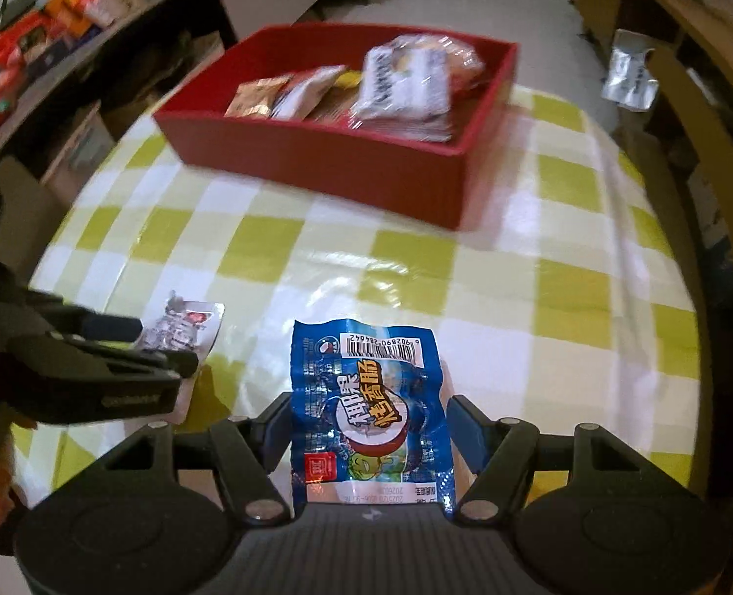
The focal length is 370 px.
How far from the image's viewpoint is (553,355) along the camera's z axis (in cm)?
19.4

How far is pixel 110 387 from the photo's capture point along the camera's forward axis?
109 millimetres

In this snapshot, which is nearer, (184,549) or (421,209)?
(184,549)

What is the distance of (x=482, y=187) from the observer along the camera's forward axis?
25.7cm

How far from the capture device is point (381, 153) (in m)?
0.205

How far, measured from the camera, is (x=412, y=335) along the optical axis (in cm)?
14.8

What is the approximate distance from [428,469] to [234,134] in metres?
0.256

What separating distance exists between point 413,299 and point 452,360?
0.148ft

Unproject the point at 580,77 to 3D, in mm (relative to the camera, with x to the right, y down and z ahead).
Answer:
(594, -631, 759)

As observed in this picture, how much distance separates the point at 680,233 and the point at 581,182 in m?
0.300

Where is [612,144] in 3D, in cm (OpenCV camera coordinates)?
(26.4, -17.0, 30.3)

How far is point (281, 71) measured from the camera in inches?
15.06

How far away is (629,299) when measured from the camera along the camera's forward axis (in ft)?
0.684

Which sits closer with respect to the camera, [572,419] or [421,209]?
[572,419]

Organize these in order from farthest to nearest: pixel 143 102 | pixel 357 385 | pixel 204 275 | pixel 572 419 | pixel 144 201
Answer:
pixel 143 102, pixel 144 201, pixel 204 275, pixel 572 419, pixel 357 385

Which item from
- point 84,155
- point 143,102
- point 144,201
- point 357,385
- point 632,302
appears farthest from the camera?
point 143,102

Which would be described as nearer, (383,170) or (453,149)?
(453,149)

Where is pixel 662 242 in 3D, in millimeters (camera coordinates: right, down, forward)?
(266, -54, 247)

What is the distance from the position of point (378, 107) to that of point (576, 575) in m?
0.245

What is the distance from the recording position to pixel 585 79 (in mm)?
754

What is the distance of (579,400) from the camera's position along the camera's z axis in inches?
7.09

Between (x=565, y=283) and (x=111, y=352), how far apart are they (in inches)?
10.21

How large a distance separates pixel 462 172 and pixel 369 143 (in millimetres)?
56
